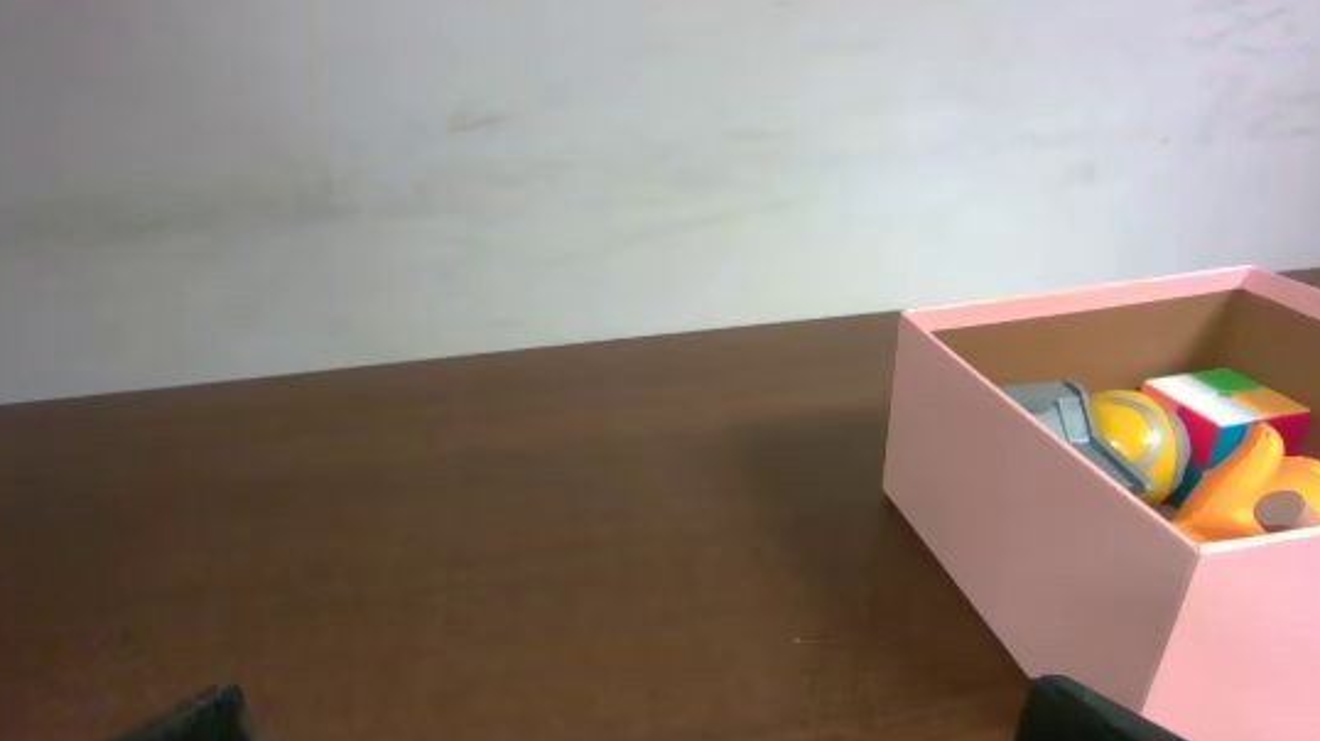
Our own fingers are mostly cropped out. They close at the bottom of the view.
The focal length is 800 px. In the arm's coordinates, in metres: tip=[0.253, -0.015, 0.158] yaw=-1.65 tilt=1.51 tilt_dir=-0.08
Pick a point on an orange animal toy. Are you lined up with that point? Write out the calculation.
Orange animal toy: pixel (1272, 491)
Where the gripper would land if it went straight down: below the image
Error right in the image: about 0.223 m
Error up in the image: about 0.173 m
Image right, in the arm's axes = (cos(yaw), sin(yaw)) = (cos(-1.65), sin(-1.65)) = (-0.079, -0.997)
Image up, in the arm's axes = (-sin(yaw), cos(yaw)) = (0.997, -0.079)
Move = error right * image right + error up * image up = 0.223 * (-0.079, -0.997) + 0.173 * (0.997, -0.079) = (0.155, -0.236) m
New position = tip + move = (0.253, -0.015) + (0.155, -0.236) = (0.408, -0.251) m
Distance to move = sqrt(0.155^2 + (-0.236)^2) = 0.282 m
Lined up (within 0.02 m)? 0.282 >= 0.02, so no
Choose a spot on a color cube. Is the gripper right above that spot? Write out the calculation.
Color cube: pixel (1218, 401)
Where the gripper would land if it went straight down: below the image
Error right in the image: about 0.271 m
Error up in the image: about 0.275 m
Image right, in the arm's axes = (cos(yaw), sin(yaw)) = (cos(-1.65), sin(-1.65)) = (-0.079, -0.997)
Image up, in the arm's axes = (-sin(yaw), cos(yaw)) = (0.997, -0.079)
Move = error right * image right + error up * image up = 0.271 * (-0.079, -0.997) + 0.275 * (0.997, -0.079) = (0.253, -0.292) m
New position = tip + move = (0.253, -0.015) + (0.253, -0.292) = (0.506, -0.307) m
Distance to move = sqrt(0.253^2 + (-0.292)^2) = 0.386 m
Lined up (within 0.02 m)? 0.386 >= 0.02, so no
